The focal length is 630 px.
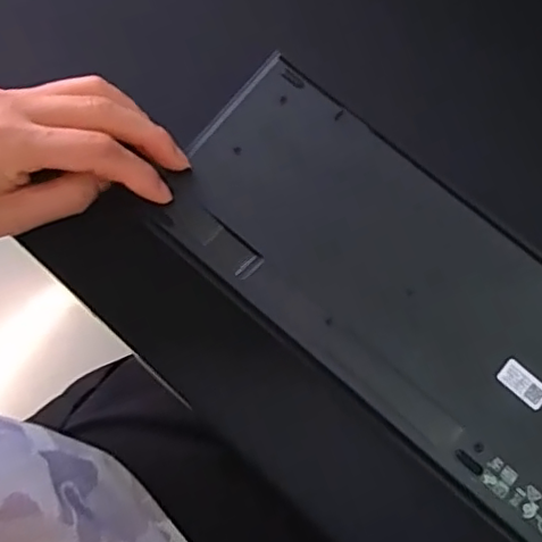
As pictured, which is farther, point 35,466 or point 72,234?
point 72,234

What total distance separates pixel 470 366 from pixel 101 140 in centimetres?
21.5

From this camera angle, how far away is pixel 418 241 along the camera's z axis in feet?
1.088

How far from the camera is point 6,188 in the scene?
0.320 metres

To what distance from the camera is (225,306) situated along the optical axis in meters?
0.372

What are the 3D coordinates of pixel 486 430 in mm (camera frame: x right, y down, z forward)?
(108, 78, 311)

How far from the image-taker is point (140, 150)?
0.334 meters

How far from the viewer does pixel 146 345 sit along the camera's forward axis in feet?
1.246

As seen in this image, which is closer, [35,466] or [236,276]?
[35,466]

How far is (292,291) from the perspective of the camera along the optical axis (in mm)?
336

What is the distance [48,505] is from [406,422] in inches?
6.33

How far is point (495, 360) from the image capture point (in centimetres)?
31.7

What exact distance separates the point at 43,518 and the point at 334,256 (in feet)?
0.566

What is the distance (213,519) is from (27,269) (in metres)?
0.834

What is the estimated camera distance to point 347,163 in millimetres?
343

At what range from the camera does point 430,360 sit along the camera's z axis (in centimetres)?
32.0

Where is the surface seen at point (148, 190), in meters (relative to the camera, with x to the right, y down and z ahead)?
(-0.061, -0.043, 0.334)

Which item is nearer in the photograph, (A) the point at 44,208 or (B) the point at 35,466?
(B) the point at 35,466

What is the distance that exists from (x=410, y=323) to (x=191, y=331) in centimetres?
12.9

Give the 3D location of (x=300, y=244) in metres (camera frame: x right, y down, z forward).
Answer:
(0.017, -0.015, 0.340)

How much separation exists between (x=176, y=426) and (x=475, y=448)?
0.745 ft
